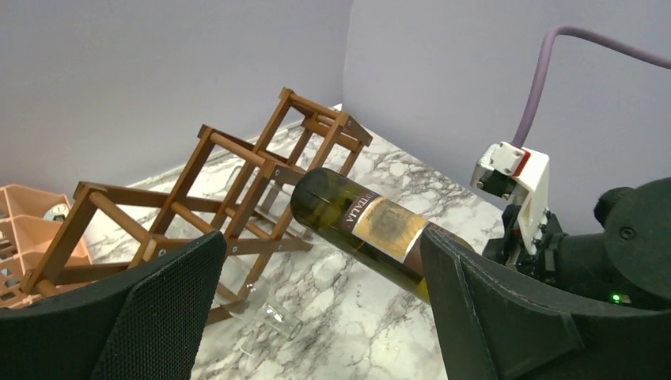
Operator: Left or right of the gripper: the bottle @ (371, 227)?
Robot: right
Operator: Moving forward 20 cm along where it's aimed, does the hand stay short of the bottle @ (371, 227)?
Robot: no
